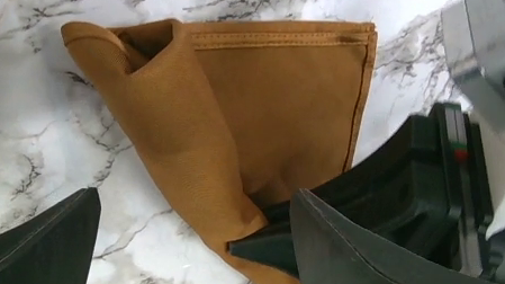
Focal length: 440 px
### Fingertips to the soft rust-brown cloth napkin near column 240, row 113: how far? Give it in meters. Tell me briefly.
Roughly 0.099 m.

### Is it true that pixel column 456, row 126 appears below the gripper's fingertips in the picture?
No.

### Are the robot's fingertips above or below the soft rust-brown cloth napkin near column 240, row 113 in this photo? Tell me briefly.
In the photo, the robot's fingertips are below the soft rust-brown cloth napkin near column 240, row 113.

